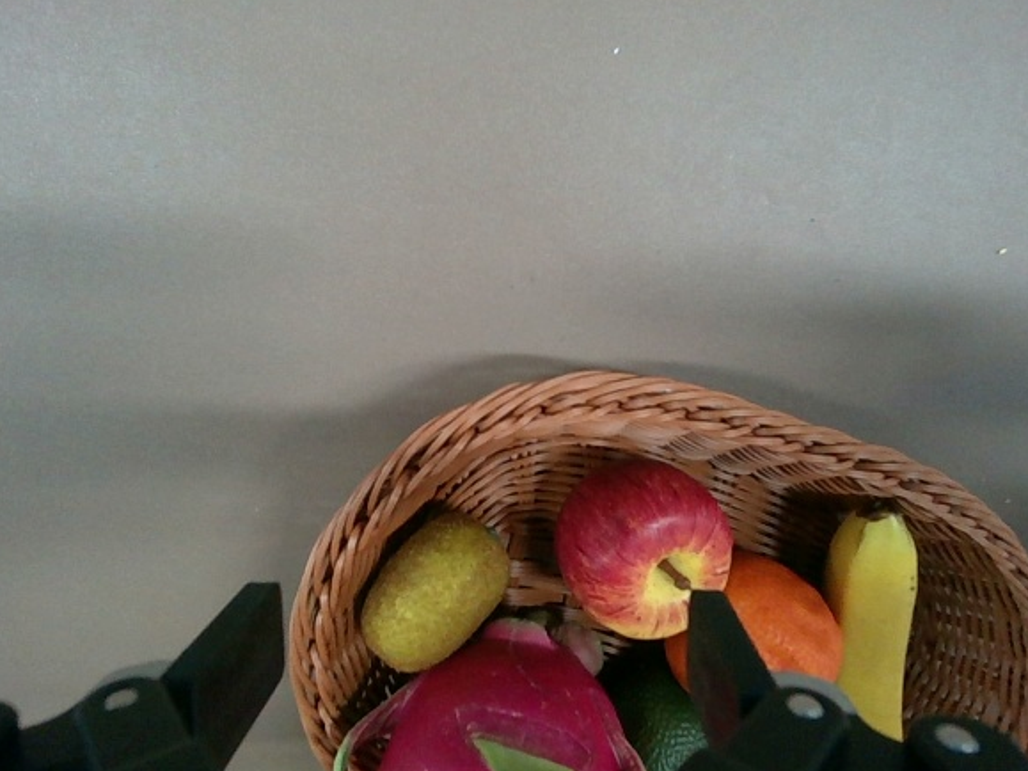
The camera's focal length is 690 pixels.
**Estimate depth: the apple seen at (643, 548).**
26.3 cm

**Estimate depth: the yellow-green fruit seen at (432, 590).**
26.7 cm

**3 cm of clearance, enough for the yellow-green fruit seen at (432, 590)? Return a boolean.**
false

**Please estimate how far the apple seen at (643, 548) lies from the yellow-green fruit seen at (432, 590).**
8.3 cm

